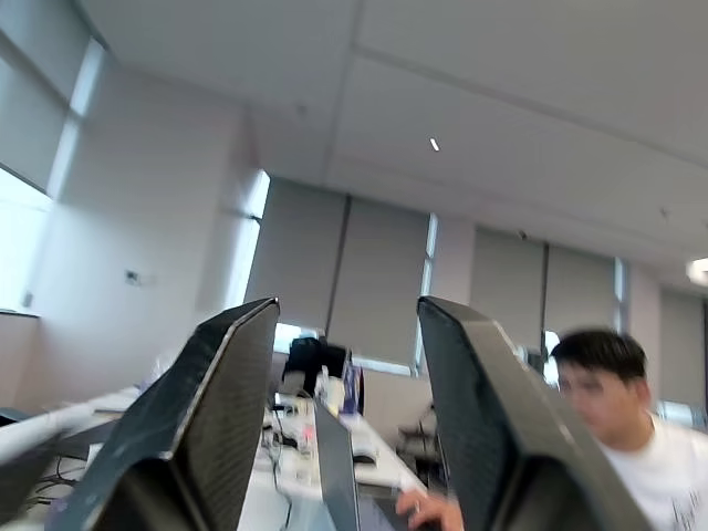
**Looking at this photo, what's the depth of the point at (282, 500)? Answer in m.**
Roughly 0.769 metres.

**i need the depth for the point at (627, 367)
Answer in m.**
Roughly 0.675 metres.

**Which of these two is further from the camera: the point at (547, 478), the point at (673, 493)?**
The point at (673, 493).

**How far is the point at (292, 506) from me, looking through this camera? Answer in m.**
Roughly 0.753 metres.

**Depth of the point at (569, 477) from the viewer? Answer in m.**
Roughly 0.048 metres.

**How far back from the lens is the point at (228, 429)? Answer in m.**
Roughly 0.067 metres.

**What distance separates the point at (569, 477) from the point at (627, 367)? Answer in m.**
Roughly 0.827 metres.

